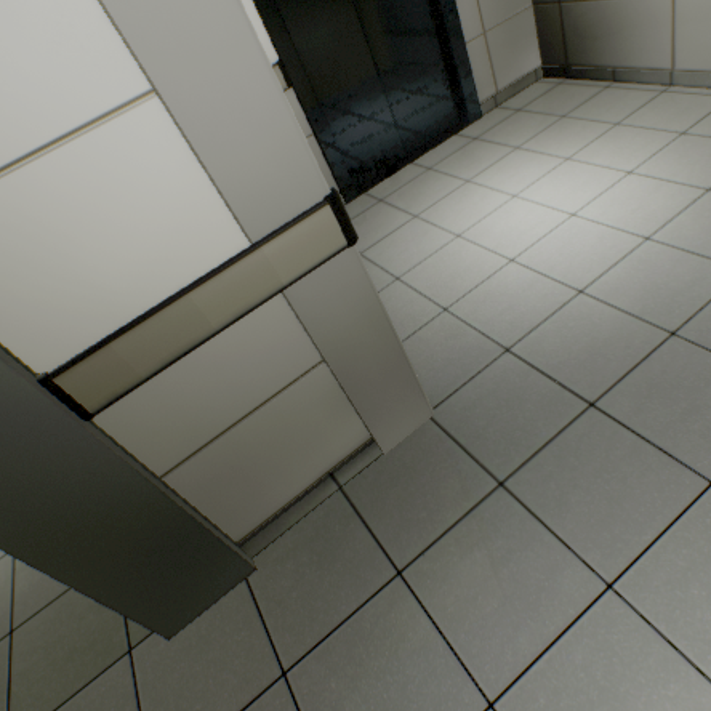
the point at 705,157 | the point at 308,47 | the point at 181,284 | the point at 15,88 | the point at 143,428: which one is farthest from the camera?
the point at 308,47

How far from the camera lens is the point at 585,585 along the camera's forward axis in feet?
5.30

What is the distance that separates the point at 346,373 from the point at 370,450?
1.47 ft

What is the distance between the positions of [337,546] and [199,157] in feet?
4.90

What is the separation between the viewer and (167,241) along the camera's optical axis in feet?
4.82

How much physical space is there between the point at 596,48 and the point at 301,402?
12.8 feet

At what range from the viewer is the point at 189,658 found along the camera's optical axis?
2010 millimetres

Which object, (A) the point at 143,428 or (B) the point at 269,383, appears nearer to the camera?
(A) the point at 143,428

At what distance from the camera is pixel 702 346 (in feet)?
6.57

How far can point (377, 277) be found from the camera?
327 centimetres

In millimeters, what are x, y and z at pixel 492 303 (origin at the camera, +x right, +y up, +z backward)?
(739, 282, -2678)

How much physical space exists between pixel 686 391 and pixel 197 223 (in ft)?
6.09

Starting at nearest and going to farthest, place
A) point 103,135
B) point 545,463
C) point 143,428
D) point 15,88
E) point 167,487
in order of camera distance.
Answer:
point 15,88 < point 103,135 < point 143,428 < point 167,487 < point 545,463

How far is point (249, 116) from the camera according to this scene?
1382 mm

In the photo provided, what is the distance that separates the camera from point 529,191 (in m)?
3.29

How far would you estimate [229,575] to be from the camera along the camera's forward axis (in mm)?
2093

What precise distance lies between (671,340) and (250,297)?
1740 mm

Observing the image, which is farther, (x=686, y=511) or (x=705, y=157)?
(x=705, y=157)

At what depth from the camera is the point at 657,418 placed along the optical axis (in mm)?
1879

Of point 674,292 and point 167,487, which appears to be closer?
point 167,487

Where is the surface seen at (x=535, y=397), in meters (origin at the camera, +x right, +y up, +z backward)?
(0.78, -0.18, -2.16)

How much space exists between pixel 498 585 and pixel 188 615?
3.93ft

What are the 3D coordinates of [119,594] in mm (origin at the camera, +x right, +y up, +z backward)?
(-801, -816, -1877)
